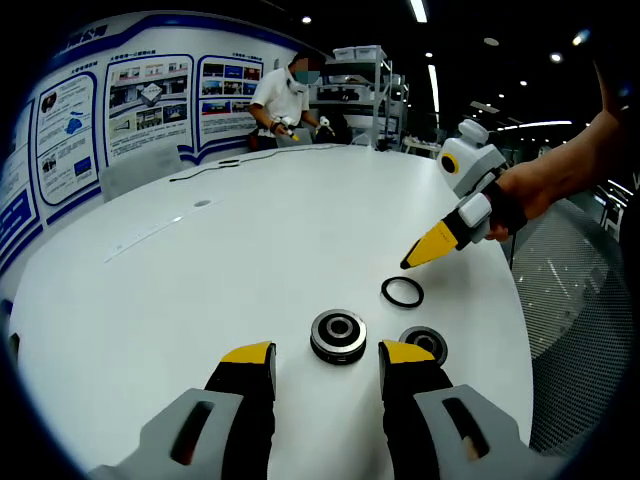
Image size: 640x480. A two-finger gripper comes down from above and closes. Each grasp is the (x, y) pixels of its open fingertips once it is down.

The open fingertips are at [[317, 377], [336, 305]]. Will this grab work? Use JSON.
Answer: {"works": true}

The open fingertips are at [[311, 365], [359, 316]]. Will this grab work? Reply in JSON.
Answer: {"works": true}

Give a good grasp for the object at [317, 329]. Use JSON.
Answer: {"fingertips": [[298, 333], [379, 344]]}

